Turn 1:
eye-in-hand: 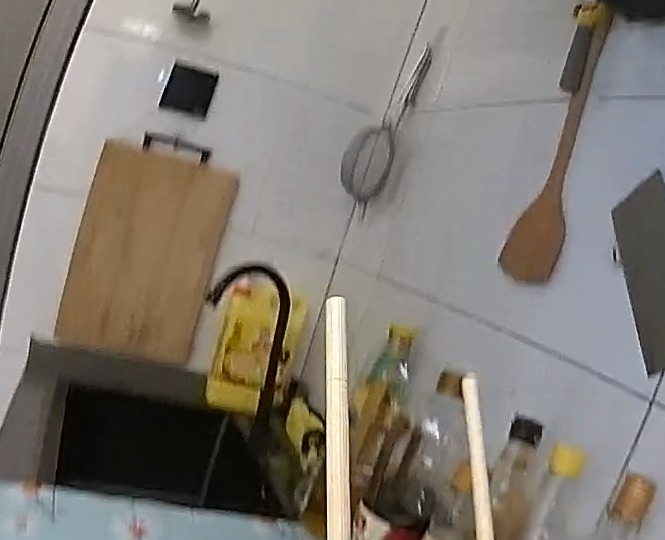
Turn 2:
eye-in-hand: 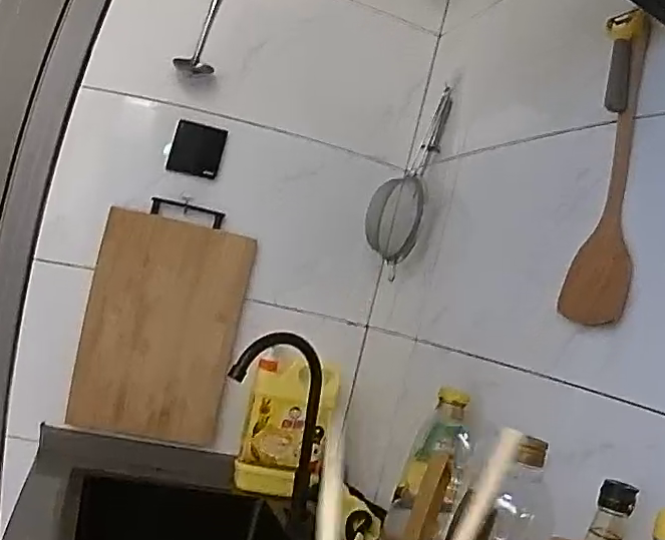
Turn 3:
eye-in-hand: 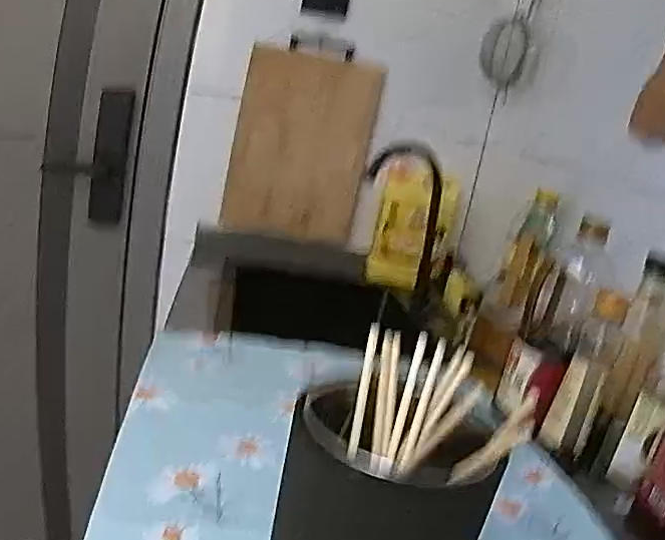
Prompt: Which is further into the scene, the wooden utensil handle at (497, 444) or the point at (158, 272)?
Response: the point at (158, 272)

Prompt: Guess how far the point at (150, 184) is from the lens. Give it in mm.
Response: 1219 millimeters

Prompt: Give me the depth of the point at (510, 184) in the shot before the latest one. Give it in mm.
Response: 810 millimeters

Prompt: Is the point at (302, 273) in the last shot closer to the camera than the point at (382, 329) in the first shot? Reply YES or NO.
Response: NO

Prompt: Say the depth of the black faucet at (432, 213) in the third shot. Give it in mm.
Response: 1120 millimeters

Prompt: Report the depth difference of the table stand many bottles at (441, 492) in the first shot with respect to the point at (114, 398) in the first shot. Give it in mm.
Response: -488 millimeters

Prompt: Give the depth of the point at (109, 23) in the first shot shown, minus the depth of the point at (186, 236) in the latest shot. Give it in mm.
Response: -219 millimeters

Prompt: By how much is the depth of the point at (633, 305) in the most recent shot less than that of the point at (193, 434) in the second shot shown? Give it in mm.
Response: 421 millimeters

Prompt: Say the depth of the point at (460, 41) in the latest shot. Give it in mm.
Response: 1197 millimeters

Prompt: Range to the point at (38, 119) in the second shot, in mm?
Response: 961 millimeters

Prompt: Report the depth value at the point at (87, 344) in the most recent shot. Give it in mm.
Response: 1291 millimeters

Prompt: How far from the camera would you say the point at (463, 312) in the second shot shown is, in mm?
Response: 834 millimeters

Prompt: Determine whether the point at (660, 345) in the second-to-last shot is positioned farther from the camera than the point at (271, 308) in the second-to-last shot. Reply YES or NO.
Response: NO

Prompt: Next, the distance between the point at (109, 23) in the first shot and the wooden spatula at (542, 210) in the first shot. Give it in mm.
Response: 818 millimeters

